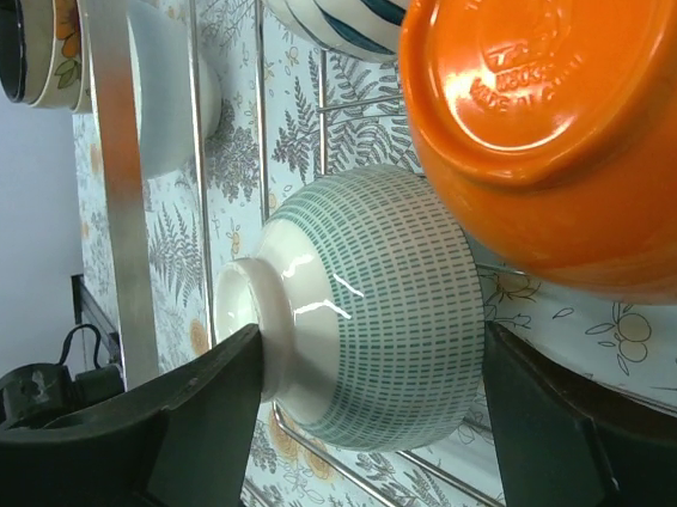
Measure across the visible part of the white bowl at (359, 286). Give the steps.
Physical span: about 9.1 cm
Edge pixels: (281, 206), (452, 431)
Span in the image = sqrt((452 - 281)^2 + (431 - 206)^2) = 283 px
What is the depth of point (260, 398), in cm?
13.4
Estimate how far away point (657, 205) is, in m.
0.076
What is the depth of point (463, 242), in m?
0.139
